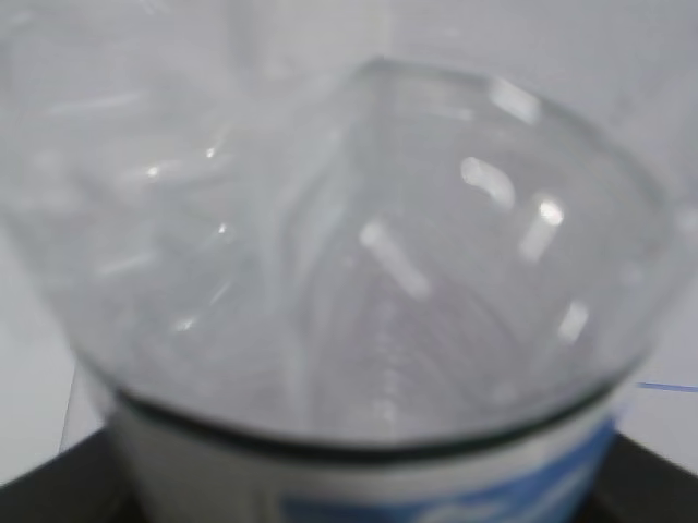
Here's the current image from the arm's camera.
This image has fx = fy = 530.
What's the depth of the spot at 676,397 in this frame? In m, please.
0.345 meters

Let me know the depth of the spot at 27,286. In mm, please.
439 millimeters

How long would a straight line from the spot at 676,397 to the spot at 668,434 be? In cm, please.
2.7 centimeters

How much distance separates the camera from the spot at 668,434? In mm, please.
332 millimeters

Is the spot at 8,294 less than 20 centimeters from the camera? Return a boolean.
False

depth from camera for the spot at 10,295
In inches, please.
16.6 inches

